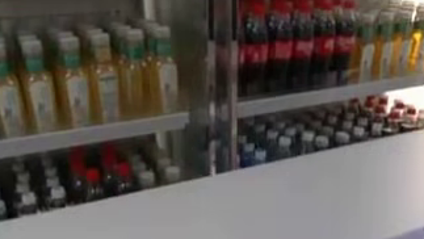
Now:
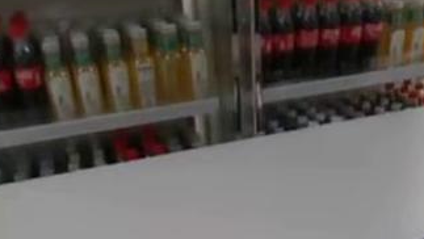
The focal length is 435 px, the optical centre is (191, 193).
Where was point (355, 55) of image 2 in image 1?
[327, 69]
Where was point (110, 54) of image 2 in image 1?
[68, 61]
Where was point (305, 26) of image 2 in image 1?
[279, 37]
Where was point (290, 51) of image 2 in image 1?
[264, 63]
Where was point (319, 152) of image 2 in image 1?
[340, 187]
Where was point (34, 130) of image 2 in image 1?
out of view
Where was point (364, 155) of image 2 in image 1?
[391, 190]
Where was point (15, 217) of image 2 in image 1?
out of view
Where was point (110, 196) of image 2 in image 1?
out of view
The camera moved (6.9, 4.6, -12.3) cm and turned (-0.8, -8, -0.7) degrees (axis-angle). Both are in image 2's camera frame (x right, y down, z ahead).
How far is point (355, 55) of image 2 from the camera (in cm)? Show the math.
In image 1: (327, 69)
Lens distortion: small
With the camera's turn undone = (327, 69) rotated by (0.8, 8, 0.7) degrees = (400, 57)
Parallax in x = 400 - 355 = 45 px
Pixels from centre = 400 - 191 = 209 px
Depth = (focal length * move right - pixels from centre * move ahead) / parallax = (435 * 6.9 - 209 * (-12.3)) / 45 = (3001.5 - (-2570.7)) / 45 = 5572.2 / 45 = 123.8 cm
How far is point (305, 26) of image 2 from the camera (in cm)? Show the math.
In image 1: (279, 37)
Lens distortion: small
With the camera's turn undone = (279, 37) rotated by (0.8, 8, 0.7) degrees = (347, 25)
Parallax in x = 347 - 305 = 42 px
Pixels from centre = 347 - 191 = 156 px
Depth = (focal length * move right - pixels from centre * move ahead) / parallax = (435 * 6.9 - 156 * (-12.3)) / 42 = (3001.5 - (-1918.8)) / 42 = 4920.3 / 42 = 117.2 cm
